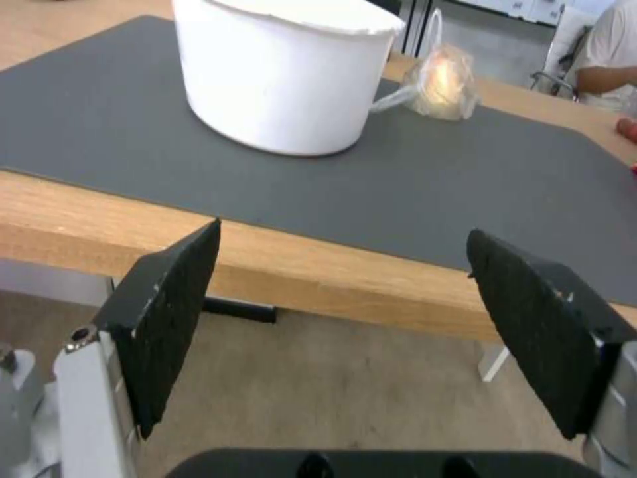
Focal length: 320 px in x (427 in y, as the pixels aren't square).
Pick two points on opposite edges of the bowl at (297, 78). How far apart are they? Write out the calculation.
Actual span ~ 18.5 cm
Opposite edges: (183, 78), (380, 78)
Apparent span = 380 - 183 = 197 px
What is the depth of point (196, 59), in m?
0.271
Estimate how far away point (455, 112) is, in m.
0.449
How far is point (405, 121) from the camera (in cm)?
43.2
